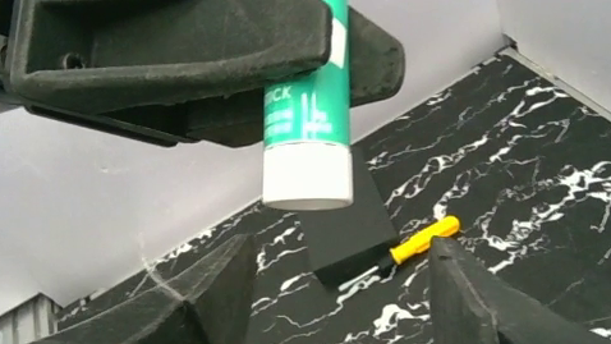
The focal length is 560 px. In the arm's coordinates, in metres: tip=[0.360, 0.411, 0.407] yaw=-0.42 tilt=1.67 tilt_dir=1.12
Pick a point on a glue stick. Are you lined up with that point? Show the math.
Glue stick: at (308, 156)
Where the gripper would land if lowered straight down: (338, 247)
Error right in the picture ≈ 0.005 m (as if seen from straight overhead; perspective puts the point's pixel left of the landing spot)
Error up in the picture ≈ -0.007 m (as if seen from straight overhead; perspective puts the point's pixel above the landing spot)
Picture right, in the arm's axes = (cos(yaw), sin(yaw)) = (cos(-0.42), sin(-0.42)) = (0.913, -0.408)
Picture up, in the arm's axes = (-sin(yaw), cos(yaw)) = (0.408, 0.913)
Move = error right × picture right + error up × picture up = 0.005 × (0.913, -0.408) + (-0.007) × (0.408, 0.913) = (0.002, -0.008) m
Goal = tip + move = (0.360, 0.411) + (0.002, -0.008) = (0.362, 0.403) m
Length of the move = √(0.002² + (-0.008)²) = 0.008 m
Lined up (within 0.02 m)? 0.008 < 0.02, so yes
